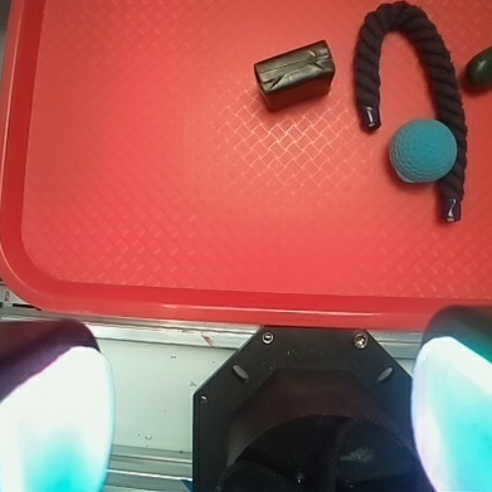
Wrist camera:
**Question:** Versus the ball, is the box at (296, 74) further right or further left in the image?
A) left B) right
**Answer:** A)

**Question:** Is the 2 centimetres opening of the gripper too small for the box at (296, 74)?
A) Yes B) No
**Answer:** A)

**Question:** Measured from the ball, is the box at (296, 74) up or down in the camera frame?
A) up B) down
**Answer:** A)

